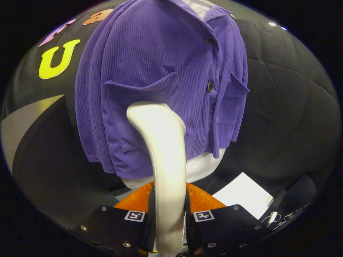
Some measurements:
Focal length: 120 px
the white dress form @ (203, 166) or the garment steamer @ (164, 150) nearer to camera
The garment steamer.
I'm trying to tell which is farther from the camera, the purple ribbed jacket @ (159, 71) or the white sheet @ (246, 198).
The white sheet.
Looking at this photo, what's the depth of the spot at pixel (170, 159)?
Roughly 11.8 centimeters.
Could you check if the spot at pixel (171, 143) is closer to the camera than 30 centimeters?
Yes.
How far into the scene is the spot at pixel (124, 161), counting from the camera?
Roughly 20.7 centimeters.
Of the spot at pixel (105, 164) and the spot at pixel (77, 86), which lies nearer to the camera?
The spot at pixel (77, 86).
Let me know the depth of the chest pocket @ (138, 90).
Roughly 15.8 centimeters.
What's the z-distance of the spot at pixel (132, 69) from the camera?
Roughly 15.1 centimeters.
